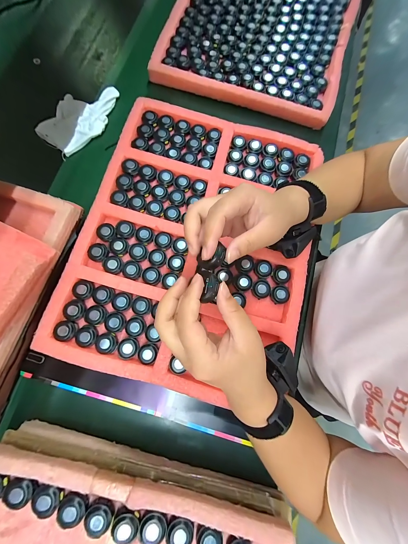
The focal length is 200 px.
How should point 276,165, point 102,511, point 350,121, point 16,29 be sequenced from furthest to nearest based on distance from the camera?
point 350,121 → point 16,29 → point 276,165 → point 102,511

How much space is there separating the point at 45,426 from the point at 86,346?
12.1 centimetres

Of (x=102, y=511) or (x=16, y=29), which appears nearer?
(x=102, y=511)

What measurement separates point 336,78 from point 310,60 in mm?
72

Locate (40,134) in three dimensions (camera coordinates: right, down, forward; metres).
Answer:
(-0.315, -0.264, 0.380)

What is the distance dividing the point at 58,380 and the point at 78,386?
32 millimetres

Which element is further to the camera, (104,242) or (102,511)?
(104,242)

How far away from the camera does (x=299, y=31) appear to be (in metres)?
0.442

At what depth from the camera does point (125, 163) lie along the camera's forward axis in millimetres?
342

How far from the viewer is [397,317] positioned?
197 millimetres

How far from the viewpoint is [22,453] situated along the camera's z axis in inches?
9.01

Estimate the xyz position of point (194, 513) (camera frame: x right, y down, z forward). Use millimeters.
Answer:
(-10, 265, 217)

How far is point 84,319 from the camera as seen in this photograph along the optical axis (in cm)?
29.2

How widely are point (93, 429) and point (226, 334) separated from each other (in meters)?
0.279

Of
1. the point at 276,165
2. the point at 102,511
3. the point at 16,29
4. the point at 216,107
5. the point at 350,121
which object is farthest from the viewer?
the point at 350,121

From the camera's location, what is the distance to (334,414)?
390 millimetres

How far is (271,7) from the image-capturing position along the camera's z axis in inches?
17.97

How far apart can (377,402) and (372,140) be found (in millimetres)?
1914

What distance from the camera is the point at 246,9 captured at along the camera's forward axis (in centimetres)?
45.0

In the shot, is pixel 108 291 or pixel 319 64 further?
pixel 319 64

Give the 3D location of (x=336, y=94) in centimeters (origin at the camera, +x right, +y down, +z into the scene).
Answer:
(27.0, -36.2, 40.4)

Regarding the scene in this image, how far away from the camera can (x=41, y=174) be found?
0.706 metres

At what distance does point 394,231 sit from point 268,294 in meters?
0.166
